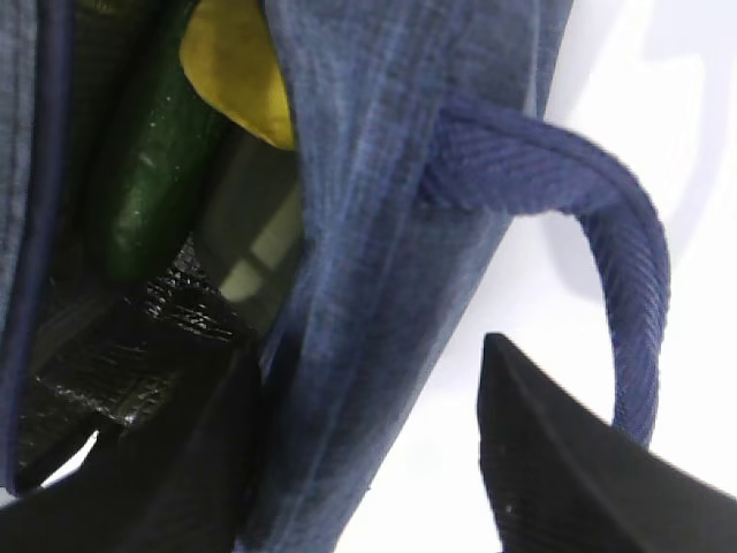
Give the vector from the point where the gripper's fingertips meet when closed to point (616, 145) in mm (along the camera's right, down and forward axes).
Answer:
(99, -69, 105)

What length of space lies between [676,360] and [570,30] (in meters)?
0.137

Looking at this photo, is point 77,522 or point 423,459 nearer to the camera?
point 77,522

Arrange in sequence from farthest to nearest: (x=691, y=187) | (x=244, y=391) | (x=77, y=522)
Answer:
(x=691, y=187) → (x=244, y=391) → (x=77, y=522)

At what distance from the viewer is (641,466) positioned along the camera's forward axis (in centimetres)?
7.4

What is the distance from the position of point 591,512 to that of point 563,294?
181 mm

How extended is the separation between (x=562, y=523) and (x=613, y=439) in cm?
1.4

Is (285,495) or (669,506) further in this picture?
(285,495)

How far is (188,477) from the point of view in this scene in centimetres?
7.5

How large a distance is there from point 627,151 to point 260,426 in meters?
0.181

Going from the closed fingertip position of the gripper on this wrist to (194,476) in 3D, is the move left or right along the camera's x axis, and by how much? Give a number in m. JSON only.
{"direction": "left", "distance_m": 0.023}

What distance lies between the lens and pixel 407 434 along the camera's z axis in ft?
0.895

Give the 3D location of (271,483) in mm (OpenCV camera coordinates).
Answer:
(-18, 42, 104)

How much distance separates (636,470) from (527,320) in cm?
17.5

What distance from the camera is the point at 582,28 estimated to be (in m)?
0.231

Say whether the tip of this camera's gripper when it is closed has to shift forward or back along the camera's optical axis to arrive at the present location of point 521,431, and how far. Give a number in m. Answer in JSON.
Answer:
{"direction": "back", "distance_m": 0.030}

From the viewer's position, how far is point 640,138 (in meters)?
0.222

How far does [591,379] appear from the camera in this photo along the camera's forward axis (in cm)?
23.3

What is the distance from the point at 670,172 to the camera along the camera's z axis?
0.714 feet

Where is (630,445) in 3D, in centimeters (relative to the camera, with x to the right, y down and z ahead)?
(3.6, 2.6, 7.9)

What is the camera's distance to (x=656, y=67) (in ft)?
0.720

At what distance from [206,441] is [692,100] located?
21.3 centimetres

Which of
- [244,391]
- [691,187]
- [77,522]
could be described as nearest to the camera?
[77,522]

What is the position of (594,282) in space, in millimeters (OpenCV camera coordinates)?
(91, 11, 231)

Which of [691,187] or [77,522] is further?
[691,187]

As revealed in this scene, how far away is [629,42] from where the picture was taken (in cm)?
22.4

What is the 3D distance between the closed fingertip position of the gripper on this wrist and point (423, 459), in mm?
166
